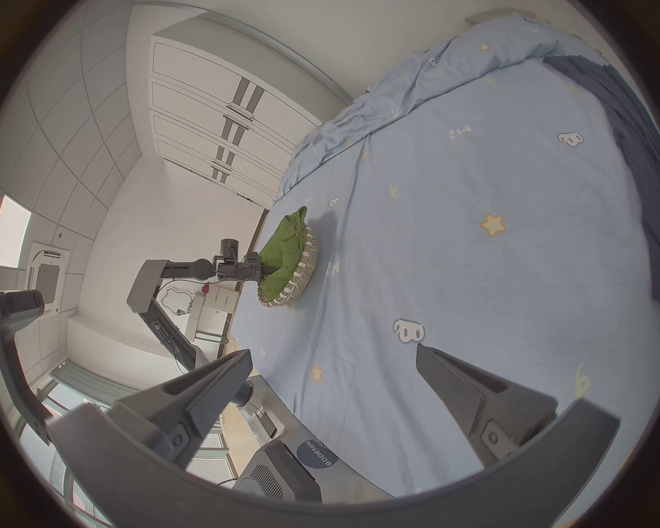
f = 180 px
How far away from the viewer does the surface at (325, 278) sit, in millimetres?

442

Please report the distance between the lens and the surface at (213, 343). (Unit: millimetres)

2808

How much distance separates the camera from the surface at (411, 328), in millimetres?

243

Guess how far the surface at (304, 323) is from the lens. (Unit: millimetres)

449

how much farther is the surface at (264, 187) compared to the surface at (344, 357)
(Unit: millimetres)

1638

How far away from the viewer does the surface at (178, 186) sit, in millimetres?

2280

